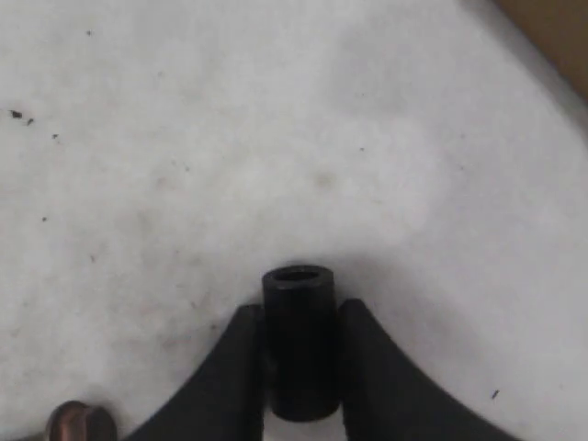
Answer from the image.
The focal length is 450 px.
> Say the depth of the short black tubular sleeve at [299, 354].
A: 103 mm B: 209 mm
A
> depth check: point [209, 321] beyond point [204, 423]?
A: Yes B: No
A
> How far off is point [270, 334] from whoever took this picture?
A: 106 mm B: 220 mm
A
